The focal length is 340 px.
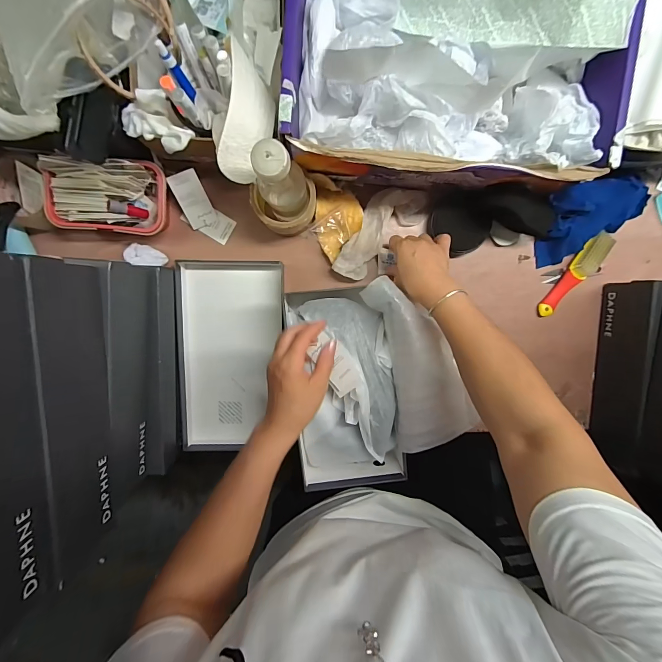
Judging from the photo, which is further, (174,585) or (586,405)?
(586,405)

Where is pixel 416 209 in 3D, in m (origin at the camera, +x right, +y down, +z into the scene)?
(0.136, -0.195, 0.541)

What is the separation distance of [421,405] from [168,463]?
1.267ft

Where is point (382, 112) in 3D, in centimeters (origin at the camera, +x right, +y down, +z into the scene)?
(6.4, -27.1, 41.9)

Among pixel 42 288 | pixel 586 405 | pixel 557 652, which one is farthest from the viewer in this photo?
pixel 586 405

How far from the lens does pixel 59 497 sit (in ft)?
0.992

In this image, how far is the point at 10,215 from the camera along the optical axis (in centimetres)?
48.3

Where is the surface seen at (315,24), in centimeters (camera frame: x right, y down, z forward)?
(-1.8, -35.8, 39.6)

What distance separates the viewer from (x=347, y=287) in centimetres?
55.2

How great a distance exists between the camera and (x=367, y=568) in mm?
294

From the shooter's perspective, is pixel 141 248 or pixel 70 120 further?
pixel 141 248

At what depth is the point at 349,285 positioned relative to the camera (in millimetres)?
549

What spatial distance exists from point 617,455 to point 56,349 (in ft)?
2.537

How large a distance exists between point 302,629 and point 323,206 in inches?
18.91

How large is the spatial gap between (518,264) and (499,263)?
0.115 ft

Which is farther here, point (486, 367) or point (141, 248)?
point (141, 248)

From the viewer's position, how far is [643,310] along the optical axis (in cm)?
50.6

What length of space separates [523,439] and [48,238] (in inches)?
28.67

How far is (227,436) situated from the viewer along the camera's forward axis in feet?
2.007

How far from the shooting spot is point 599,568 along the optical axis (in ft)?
0.719

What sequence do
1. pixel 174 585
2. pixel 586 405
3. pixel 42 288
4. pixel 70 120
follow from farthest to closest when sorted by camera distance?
pixel 586 405
pixel 70 120
pixel 174 585
pixel 42 288

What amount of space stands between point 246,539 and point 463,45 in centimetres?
60.7

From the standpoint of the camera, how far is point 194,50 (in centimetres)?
38.8
